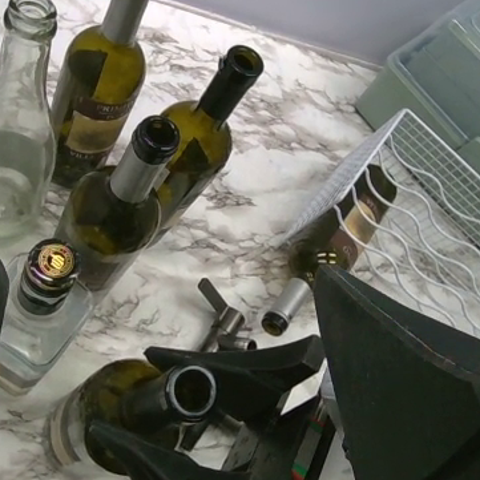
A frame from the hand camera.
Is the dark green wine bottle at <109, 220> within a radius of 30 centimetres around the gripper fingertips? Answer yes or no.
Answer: Yes
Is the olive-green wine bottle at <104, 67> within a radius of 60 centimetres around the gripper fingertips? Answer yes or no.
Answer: Yes
